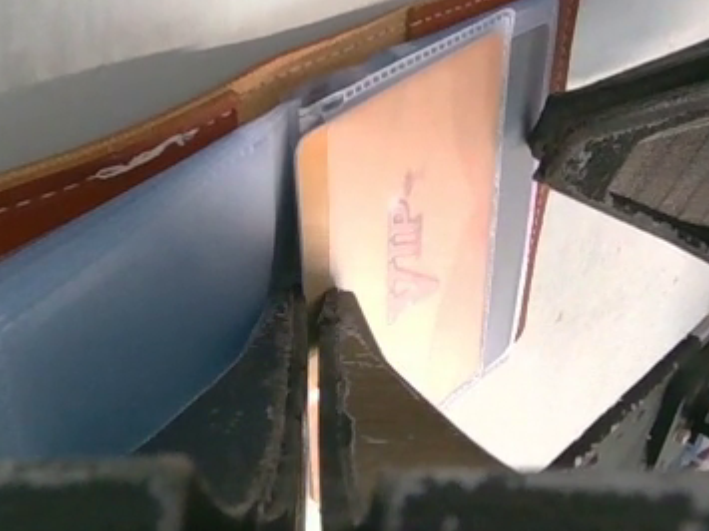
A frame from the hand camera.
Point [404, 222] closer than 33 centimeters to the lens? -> Yes.
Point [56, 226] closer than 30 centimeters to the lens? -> Yes.
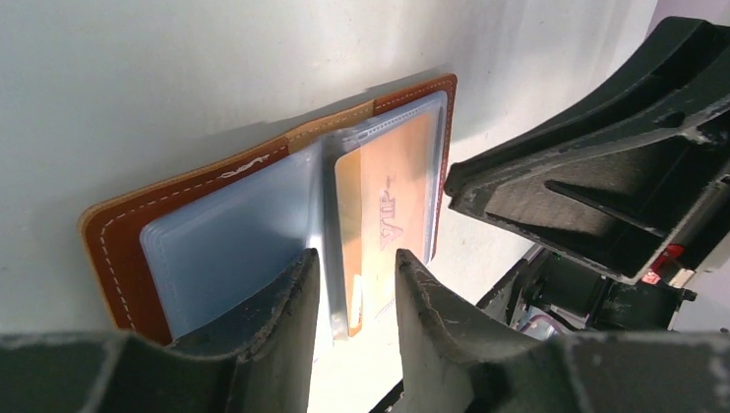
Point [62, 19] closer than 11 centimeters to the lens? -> Yes.
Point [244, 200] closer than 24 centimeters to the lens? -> Yes.
